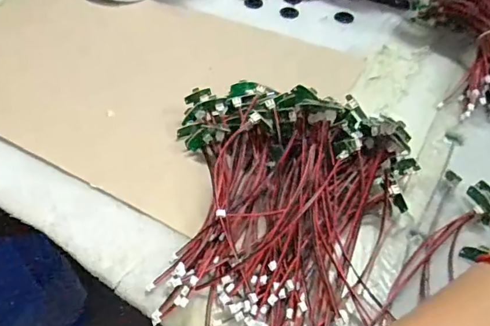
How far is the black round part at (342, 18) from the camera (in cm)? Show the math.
Opposite edges: (334, 15), (353, 19)
Real size ~ 2.8 cm
Size in pixels = sqrt((353 - 334)**2 + (19 - 15)**2) = 19 px
Focal length ~ 450 px
Distance from the camera = focal length * real size / size in pixels = 450 * 2.8 / 19 = 66.3 cm
